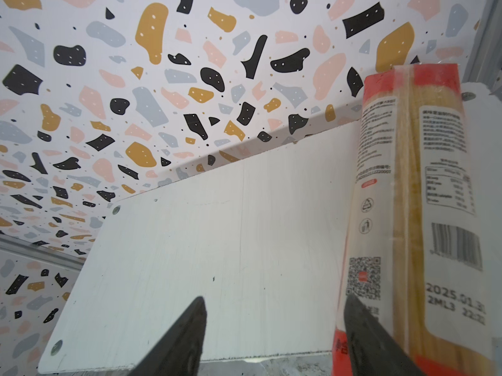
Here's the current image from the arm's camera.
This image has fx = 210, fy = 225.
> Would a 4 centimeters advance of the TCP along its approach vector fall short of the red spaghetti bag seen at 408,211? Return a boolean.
True
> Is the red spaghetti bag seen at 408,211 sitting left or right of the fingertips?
I'd say right.
